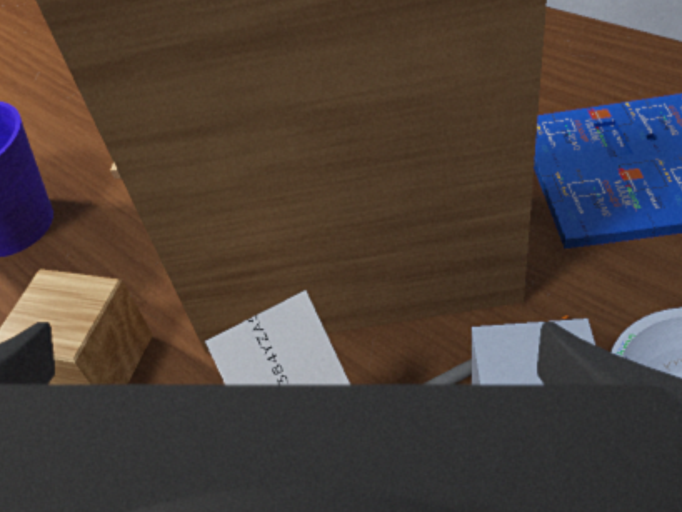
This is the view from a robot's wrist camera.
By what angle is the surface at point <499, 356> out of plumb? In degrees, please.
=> 90
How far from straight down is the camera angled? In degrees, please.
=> 42
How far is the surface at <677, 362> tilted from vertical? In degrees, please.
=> 37
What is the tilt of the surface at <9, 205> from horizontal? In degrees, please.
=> 81
